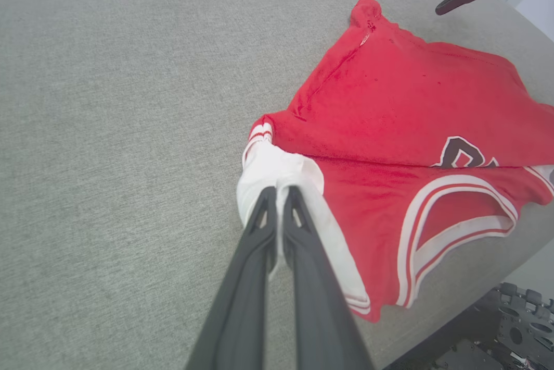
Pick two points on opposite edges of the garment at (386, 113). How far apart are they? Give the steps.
Real size ≈ 25.1 cm
Endpoints: (334, 45), (483, 237)
Size in pixels = √((483 − 334)² + (237 − 45)²) = 243 px
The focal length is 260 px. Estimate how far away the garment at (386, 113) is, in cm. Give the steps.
Depth = focal length × real size / size in pixels = 260 × 25.1 / 243 = 26.9 cm
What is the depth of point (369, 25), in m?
0.318
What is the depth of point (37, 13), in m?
0.268
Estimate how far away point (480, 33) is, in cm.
38.3
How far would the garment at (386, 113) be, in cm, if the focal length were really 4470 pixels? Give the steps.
Depth = focal length × real size / size in pixels = 4470 × 25.1 / 243 = 461.7 cm
